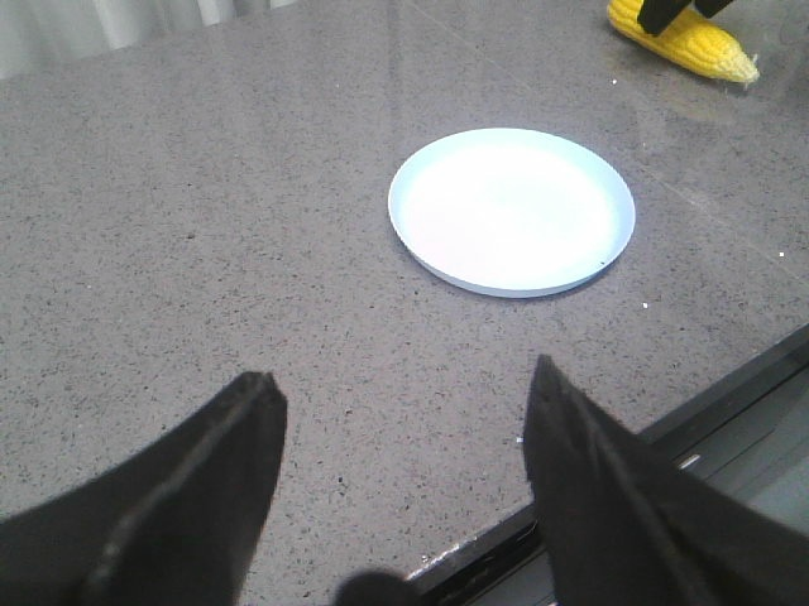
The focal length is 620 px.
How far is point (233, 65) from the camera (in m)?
0.653
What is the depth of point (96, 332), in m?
0.415
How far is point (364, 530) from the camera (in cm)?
32.1
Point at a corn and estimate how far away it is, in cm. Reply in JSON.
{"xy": [700, 47], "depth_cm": 59.3}
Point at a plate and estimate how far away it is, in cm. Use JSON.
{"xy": [515, 213], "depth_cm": 47.6}
